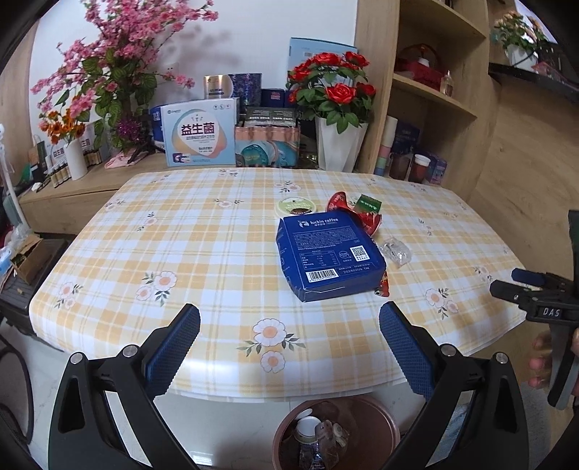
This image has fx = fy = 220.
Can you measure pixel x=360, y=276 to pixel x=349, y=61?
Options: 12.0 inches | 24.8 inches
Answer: 24.8 inches
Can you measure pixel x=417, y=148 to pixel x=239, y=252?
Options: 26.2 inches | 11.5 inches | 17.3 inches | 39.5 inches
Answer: 39.5 inches
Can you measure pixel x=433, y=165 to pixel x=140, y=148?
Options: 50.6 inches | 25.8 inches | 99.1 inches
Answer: 50.6 inches
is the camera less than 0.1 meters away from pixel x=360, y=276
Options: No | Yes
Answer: No
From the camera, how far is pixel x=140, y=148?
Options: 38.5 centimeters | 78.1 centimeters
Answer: 78.1 centimeters
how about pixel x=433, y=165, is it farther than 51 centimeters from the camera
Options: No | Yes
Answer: Yes
